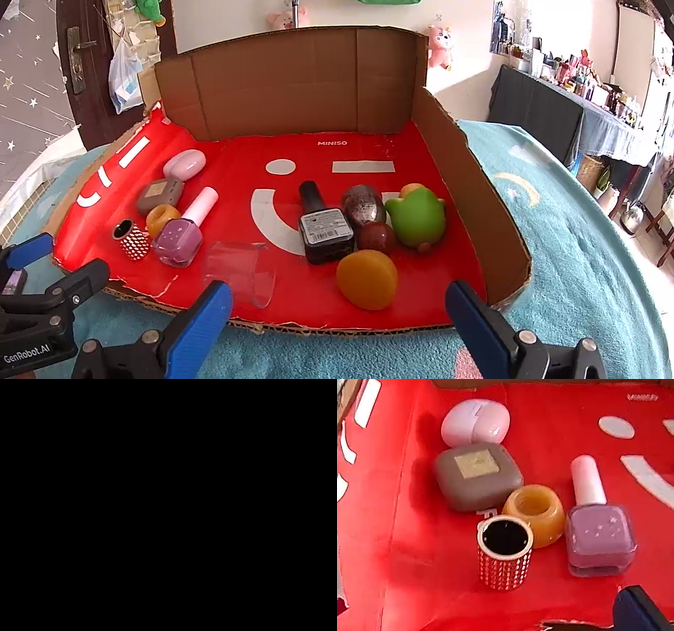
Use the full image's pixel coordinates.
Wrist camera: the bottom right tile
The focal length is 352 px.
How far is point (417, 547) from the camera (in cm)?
18.2
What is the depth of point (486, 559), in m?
0.157
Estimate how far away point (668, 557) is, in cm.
17.6
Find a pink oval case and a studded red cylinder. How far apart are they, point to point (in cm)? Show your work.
Pink oval case: at (475, 423), depth ≈ 23.9 cm
Studded red cylinder: at (503, 558), depth ≈ 15.1 cm
Difference across the image ≈ 7.6 cm
Depth difference = 23.9 - 15.1 = 8.8 cm
Straight-line distance = √(difference across the image² + depth difference²) = √(7.6² + 8.8²) = 11.6 cm
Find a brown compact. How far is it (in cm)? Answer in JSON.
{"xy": [476, 475], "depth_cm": 20.6}
